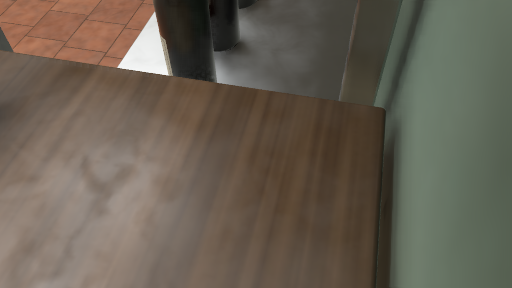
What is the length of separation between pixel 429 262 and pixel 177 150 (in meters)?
0.179

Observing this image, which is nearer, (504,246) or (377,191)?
(504,246)

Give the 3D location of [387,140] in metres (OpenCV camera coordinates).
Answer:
(0.108, -0.003, 0.358)

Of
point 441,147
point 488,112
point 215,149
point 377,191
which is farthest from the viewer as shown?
point 215,149

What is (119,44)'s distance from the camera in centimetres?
184.1

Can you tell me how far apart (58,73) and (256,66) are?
425 millimetres

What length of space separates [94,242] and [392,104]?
0.831ft

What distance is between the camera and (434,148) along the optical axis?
200mm

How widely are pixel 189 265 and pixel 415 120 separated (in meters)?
0.155

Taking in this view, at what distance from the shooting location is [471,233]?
0.447ft

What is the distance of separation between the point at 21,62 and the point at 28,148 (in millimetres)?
100

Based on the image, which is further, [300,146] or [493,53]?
[300,146]

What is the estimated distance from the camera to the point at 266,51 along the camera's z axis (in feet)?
2.506

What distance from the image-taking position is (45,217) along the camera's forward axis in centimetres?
26.5

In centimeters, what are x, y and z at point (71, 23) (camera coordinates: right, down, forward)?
(-82.6, -53.9, 194.4)

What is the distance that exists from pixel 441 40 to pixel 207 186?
0.524ft

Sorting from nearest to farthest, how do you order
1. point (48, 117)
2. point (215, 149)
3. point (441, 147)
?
point (441, 147) < point (215, 149) < point (48, 117)

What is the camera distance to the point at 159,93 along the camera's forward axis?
33.5cm

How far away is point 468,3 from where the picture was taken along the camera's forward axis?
0.184 metres

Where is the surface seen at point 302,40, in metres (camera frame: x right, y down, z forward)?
(0.084, -0.187, 0.783)

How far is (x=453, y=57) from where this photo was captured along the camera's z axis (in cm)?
19.4

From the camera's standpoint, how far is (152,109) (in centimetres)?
32.4

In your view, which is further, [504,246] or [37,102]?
[37,102]
